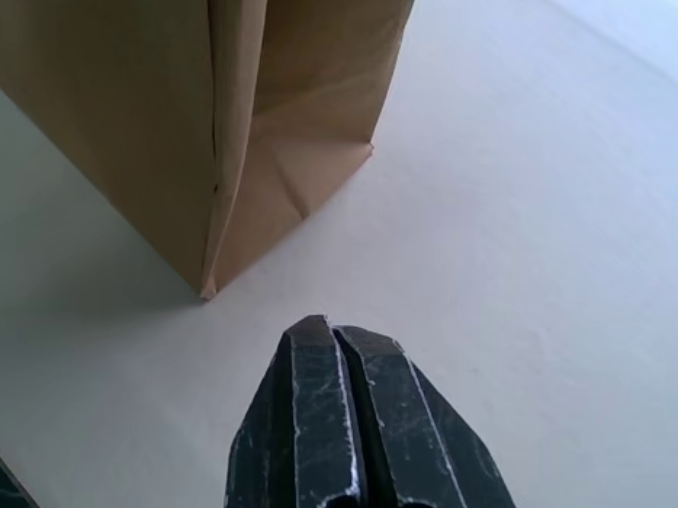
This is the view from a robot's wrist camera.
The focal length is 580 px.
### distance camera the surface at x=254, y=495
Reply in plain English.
The distance between the lens and the surface at x=254, y=495 is 6.0cm.

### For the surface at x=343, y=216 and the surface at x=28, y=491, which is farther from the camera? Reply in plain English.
From the camera's viewpoint, the farther of the surface at x=343, y=216 and the surface at x=28, y=491 is the surface at x=343, y=216.

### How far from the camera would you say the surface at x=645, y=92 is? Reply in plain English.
The scene depth at the surface at x=645, y=92 is 29.1cm.

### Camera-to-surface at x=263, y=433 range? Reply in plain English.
The surface at x=263, y=433 has a depth from the camera of 6.6cm.

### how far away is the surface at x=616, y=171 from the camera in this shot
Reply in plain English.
Seen from the camera, the surface at x=616, y=171 lies at a depth of 26.9cm.

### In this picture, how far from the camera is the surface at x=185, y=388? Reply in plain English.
In this image, the depth of the surface at x=185, y=388 is roughly 20.2cm.

